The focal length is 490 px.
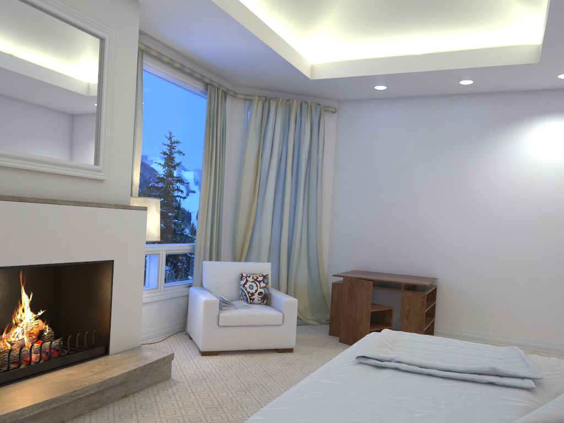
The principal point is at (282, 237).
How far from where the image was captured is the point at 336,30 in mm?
4516

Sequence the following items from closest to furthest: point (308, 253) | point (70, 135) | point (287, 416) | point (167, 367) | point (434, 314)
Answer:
point (287, 416)
point (70, 135)
point (167, 367)
point (434, 314)
point (308, 253)

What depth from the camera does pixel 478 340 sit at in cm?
492

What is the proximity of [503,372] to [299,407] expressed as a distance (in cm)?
85

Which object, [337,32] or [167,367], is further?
[337,32]

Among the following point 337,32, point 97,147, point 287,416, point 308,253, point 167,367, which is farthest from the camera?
point 308,253

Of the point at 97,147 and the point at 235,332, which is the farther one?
the point at 235,332

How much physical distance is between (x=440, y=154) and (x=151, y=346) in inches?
134

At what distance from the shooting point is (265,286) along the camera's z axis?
431cm

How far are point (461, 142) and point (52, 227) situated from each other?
157 inches

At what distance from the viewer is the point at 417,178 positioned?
5182 millimetres

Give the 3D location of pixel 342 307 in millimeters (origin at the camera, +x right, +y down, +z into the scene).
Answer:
(560, 644, 4529)

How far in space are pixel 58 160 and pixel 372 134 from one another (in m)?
3.55

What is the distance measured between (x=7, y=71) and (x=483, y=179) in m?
4.21

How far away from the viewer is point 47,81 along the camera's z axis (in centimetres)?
267

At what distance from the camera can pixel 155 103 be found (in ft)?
13.7

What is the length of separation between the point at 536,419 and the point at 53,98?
107 inches

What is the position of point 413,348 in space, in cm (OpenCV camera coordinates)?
(59, 50, 221)

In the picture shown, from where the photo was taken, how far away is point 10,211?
2.43 metres

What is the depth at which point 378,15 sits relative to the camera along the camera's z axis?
427 centimetres

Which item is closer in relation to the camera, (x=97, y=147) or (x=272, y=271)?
(x=97, y=147)

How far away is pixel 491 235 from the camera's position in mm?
4882

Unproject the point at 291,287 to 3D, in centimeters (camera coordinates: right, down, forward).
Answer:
(10, 55, 532)
